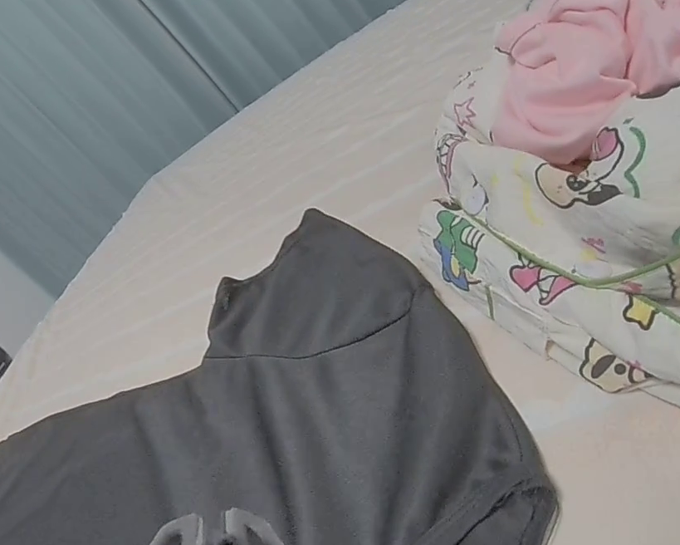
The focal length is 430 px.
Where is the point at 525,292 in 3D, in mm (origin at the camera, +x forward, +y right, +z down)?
(196, 84, 8)

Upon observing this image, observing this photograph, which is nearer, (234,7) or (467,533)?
(467,533)

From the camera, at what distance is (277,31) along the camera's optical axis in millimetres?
1393

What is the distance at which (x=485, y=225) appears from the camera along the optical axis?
239 millimetres

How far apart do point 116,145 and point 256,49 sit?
0.739 meters

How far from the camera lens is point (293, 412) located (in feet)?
0.796

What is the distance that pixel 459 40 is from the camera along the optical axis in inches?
23.16

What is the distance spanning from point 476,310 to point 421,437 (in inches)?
3.29

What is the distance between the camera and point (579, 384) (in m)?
0.183

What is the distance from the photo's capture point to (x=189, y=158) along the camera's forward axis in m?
1.200

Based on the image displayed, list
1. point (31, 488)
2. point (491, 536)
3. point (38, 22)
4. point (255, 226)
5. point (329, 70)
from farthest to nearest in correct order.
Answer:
point (38, 22) → point (329, 70) → point (255, 226) → point (31, 488) → point (491, 536)

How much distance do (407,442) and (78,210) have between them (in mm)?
2123

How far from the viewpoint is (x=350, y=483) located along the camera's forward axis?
191 millimetres

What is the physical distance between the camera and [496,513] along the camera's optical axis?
156 mm

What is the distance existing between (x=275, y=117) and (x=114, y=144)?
1120 mm

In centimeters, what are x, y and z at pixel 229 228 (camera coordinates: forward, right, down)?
(54.2, -14.0, -5.7)

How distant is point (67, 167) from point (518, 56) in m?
1.995

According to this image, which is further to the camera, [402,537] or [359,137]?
[359,137]

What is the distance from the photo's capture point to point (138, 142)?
1.626 meters

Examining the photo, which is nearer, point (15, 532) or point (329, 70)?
point (15, 532)

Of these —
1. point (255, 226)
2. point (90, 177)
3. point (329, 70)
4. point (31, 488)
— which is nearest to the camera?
point (31, 488)

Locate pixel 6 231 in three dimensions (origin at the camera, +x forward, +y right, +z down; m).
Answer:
(1.874, -1.797, -0.257)
